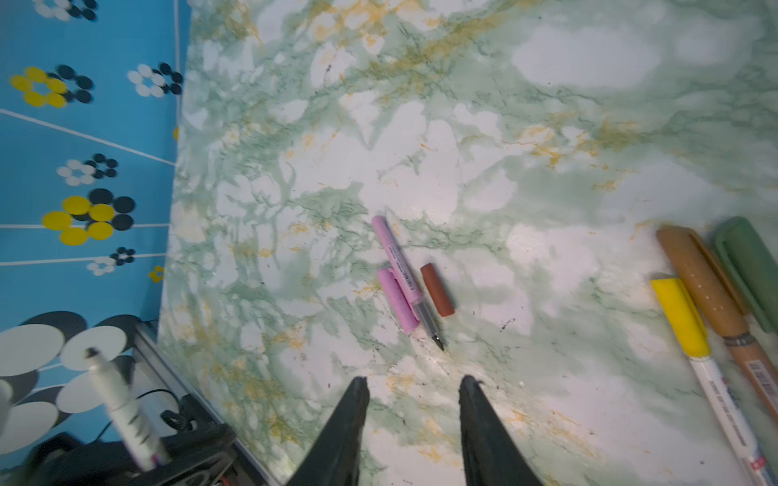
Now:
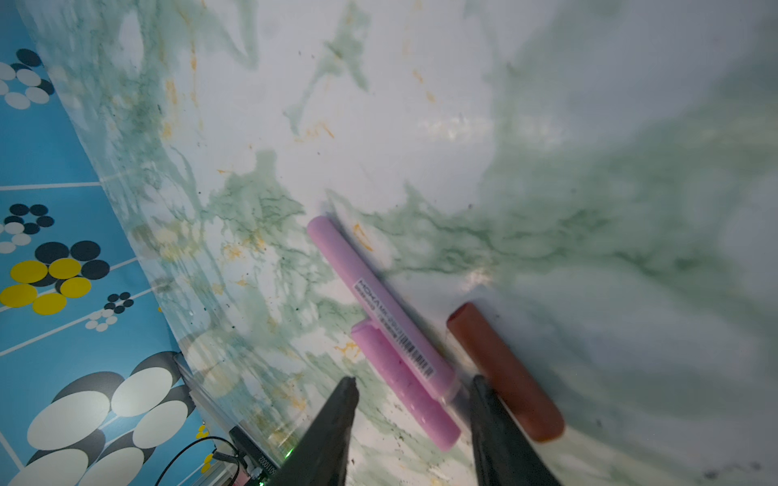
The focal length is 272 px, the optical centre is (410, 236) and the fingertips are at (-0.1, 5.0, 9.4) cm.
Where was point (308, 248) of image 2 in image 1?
[362, 231]
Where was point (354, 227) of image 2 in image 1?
[393, 224]
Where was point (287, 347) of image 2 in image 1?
[311, 295]
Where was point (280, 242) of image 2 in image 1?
[343, 226]
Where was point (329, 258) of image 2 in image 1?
[378, 234]
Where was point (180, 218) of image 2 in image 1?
[261, 201]
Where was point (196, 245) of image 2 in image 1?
[265, 220]
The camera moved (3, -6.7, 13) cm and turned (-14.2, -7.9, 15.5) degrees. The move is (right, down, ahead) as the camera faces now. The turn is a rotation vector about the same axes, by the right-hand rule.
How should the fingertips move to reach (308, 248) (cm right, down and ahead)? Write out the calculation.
Same point in image 1: (362, 231)
Lens distortion: small
Without the rotation = (362, 231) rotated by (14.2, 7.9, -15.5) degrees = (390, 172)
Shift in x = 390 − 308 = 82 px
Pixels from centre = 390 − 410 = -20 px
Depth = (focal length × move right − pixels from centre × move ahead) / shift = (272 × 3 − (-20) × 13) / 82 = (816 − (-260)) / 82 = 1076 / 82 = 13.1 cm
Right of the camera = (x − centre x) × depth / focal length = (308 − 410) × 13.1 / 272 = -4.9 cm
Down from the camera = (y − centre y) × depth / focal length = (248 − 236) × 13.1 / 272 = 0.6 cm
Offset = (right, down, depth) − fingertips = (-4.9, 0.6, 13.1) − (-0.1, 5.0, 9.4) = (-4.8, -4.4, 3.7) cm
Between the fingers? no
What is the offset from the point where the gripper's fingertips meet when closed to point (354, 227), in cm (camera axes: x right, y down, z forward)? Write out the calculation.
Same point in image 1: (393, 224)
Lens distortion: small
Without the rotation = (393, 224) rotated by (14.2, 7.9, -15.5) degrees = (418, 155)
Shift in y = 155 − 227 = -72 px
Pixels from centre = 155 − 236 = -81 px
Depth = (focal length × move down − pixels from centre × move ahead) / shift = (272 × (-6.7) − (-81) × 13) / (-72) = (-1822.4 − (-1053)) / (-72) = -769.4 / (-72) = 10.7 cm
Right of the camera = (x − centre x) × depth / focal length = (354 − 410) × 10.7 / 272 = -2.2 cm
Down from the camera = (y − centre y) × depth / focal length = (227 − 236) × 10.7 / 272 = -0.4 cm
Offset = (right, down, depth) − fingertips = (-2.2, -0.4, 10.7) − (-0.1, 5.0, 9.4) = (-2.1, -5.4, 1.3) cm
Between the fingers? no
